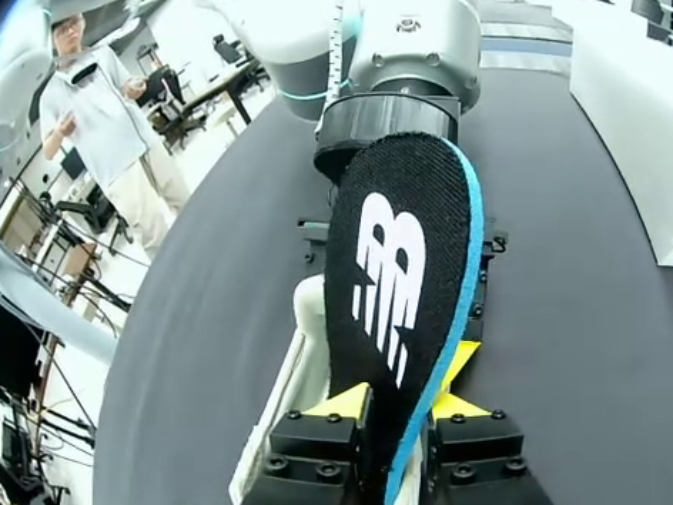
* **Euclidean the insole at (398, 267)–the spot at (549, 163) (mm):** 298
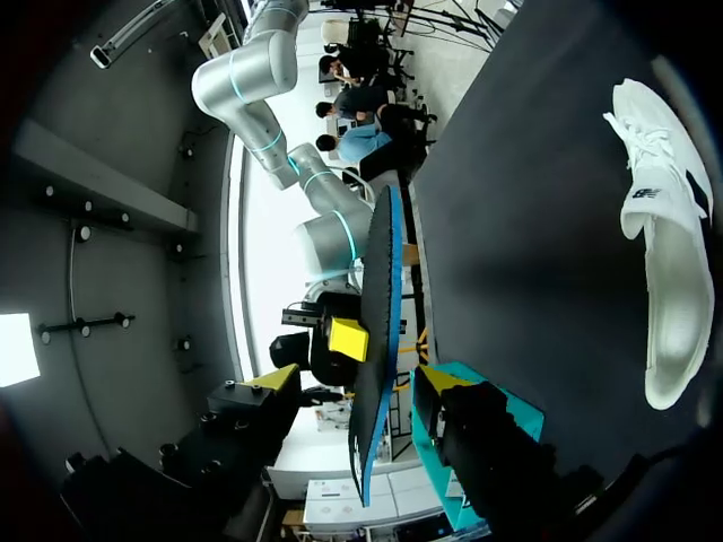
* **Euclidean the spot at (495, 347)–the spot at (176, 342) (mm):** 3361
